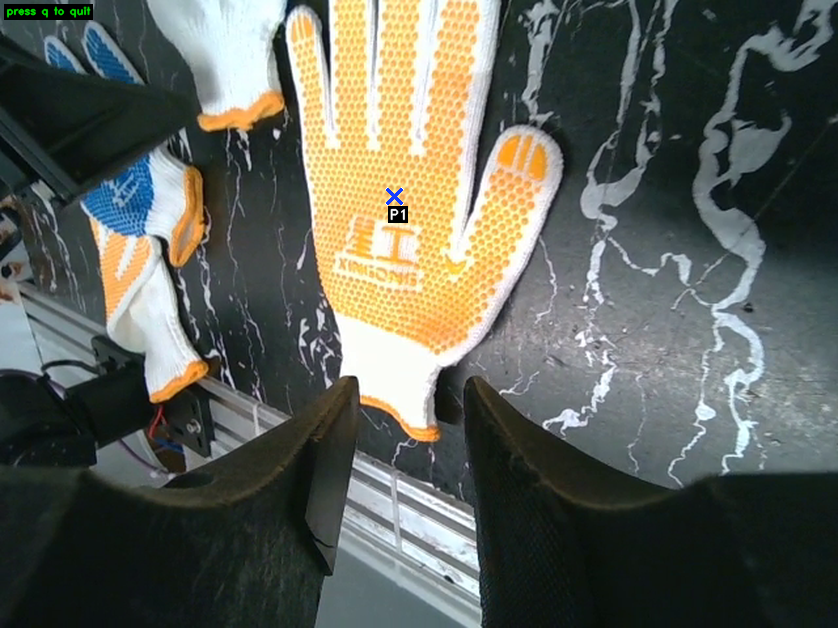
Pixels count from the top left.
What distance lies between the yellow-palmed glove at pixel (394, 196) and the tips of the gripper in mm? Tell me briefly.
About 124 mm from the yellow-palmed glove at pixel (394, 196).
